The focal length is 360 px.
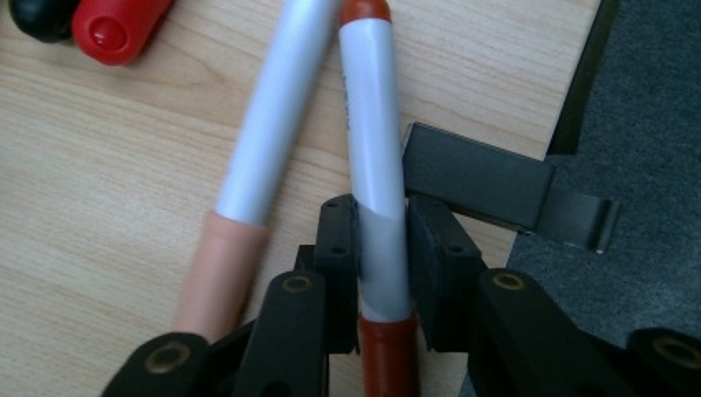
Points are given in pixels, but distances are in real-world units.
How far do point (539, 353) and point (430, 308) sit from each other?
25mm

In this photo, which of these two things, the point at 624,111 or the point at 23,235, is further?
the point at 624,111

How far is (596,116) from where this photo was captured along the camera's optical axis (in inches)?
29.48

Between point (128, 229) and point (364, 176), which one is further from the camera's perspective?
point (128, 229)

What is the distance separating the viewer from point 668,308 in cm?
75.5

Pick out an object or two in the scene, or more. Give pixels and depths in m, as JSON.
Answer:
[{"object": "dark red marker", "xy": [376, 149], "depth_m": 0.082}, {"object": "peach-capped marker", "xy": [267, 139], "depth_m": 0.103}]

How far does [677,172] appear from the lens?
74.4 cm

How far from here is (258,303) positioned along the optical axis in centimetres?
11.4

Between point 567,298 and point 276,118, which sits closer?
point 276,118

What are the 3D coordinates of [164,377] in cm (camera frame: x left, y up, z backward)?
(2.6, -2.5, -5.0)

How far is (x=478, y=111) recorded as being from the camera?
0.111m

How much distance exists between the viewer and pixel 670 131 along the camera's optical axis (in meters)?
0.743

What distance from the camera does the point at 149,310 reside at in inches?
4.44

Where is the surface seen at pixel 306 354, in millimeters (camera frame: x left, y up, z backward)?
(6, -22, -52)

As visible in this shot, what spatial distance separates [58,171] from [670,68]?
1018 millimetres

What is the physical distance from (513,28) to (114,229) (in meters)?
0.139

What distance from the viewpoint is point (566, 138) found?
10.8 cm

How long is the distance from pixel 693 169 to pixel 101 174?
3.327 feet
